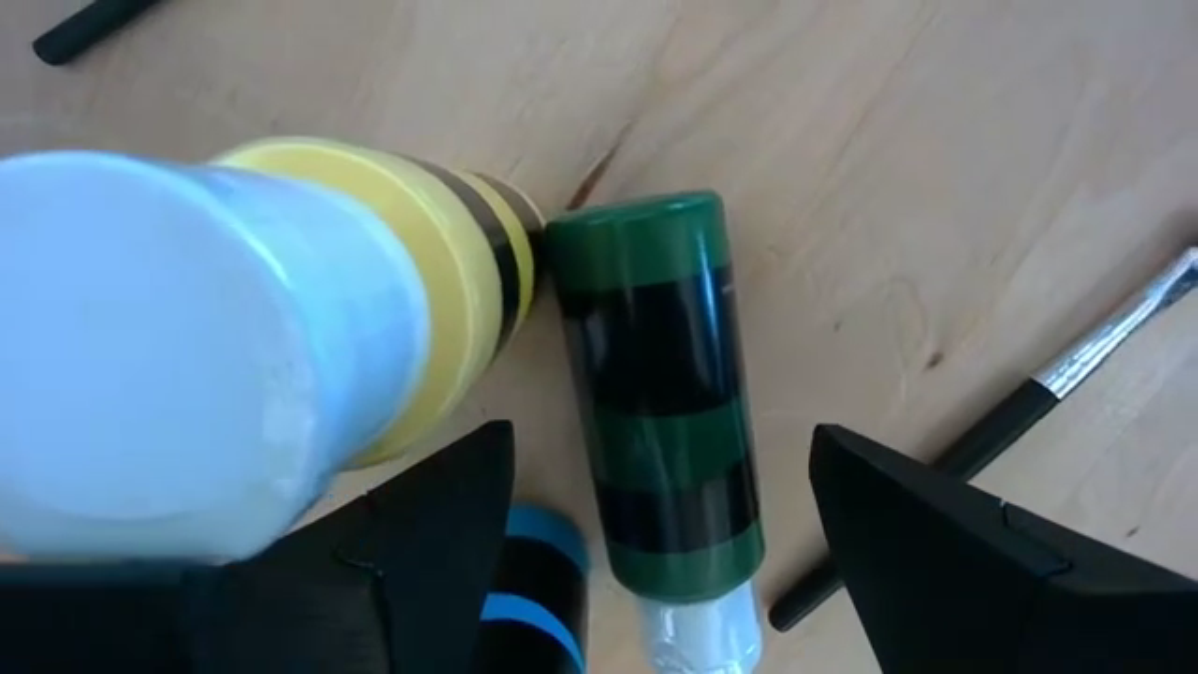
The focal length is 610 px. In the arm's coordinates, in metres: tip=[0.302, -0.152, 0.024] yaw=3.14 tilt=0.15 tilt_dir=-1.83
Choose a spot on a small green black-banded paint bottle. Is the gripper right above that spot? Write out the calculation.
Small green black-banded paint bottle: at (659, 405)
Where the gripper would land: (660, 448)
Error right in the image ≈ -0.001 m
Error up in the image ≈ 0.008 m
Image right, in the arm's axes = (cos(yaw), sin(yaw)) = (cos(3.14), sin(3.14)) = (-1.000, 0.002)
Image up, in the arm's axes = (-sin(yaw), cos(yaw)) = (-0.002, -1.000)
Move = error right * image right + error up * image up = -0.001 * (-1.000, 0.002) + 0.008 * (-0.002, -1.000) = (0.001, -0.008) m
Target = tip + move = (0.302, -0.152) + (0.001, -0.008) = (0.303, -0.160) m
Distance to move = sqrt(0.001^2 + (-0.008)^2) = 0.008 m
Lined up (within 0.02 m)? 0.008 < 0.02, so yes
